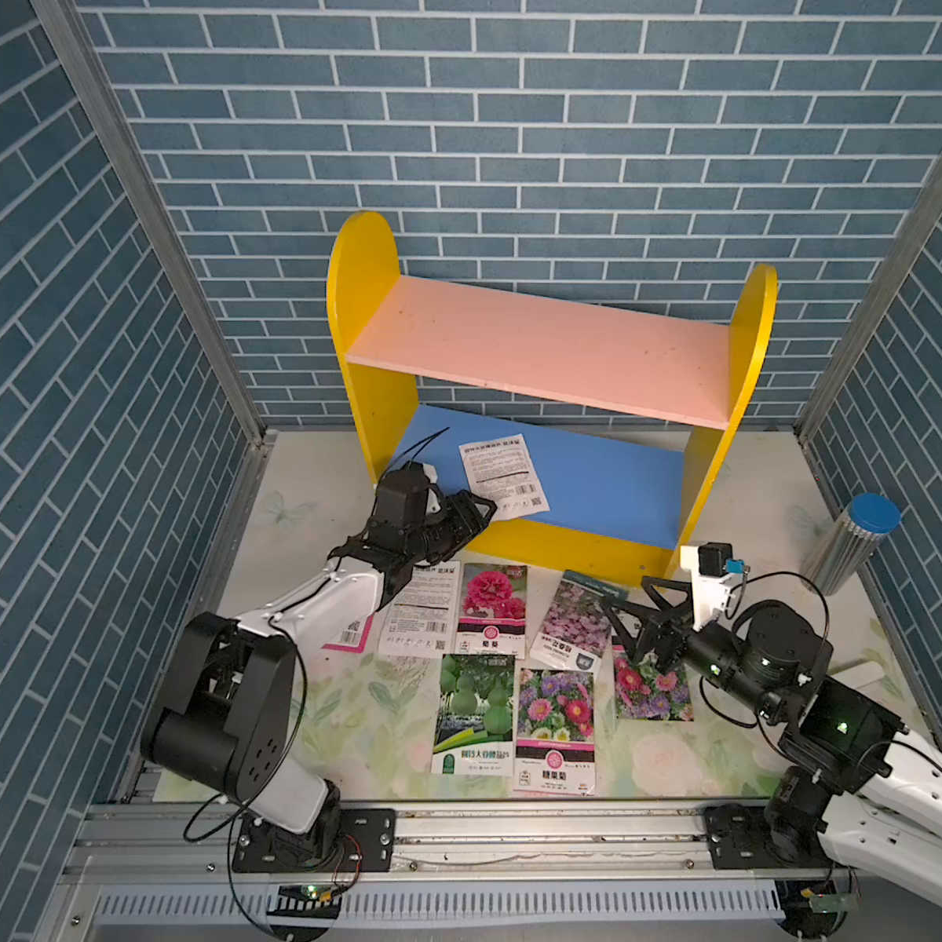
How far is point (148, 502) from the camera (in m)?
0.906
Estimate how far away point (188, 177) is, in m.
0.867
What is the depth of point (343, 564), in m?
0.634
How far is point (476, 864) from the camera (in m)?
0.739
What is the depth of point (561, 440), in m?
1.028
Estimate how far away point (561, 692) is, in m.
0.877
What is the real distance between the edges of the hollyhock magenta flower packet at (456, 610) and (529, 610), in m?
0.121
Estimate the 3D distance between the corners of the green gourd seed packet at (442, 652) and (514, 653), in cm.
11.4
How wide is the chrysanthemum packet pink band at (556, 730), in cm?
11.8
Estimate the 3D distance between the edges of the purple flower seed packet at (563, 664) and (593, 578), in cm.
15.7
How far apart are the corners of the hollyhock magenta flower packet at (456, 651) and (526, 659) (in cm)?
11.3
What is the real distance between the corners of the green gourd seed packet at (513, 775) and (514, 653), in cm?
17.3
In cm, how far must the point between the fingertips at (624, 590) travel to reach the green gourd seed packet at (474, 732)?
32.6
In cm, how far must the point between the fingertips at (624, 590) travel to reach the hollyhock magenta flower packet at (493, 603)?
32.8
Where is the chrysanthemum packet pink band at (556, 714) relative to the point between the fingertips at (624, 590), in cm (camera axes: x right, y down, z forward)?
-7.1, 21.2, 15.2
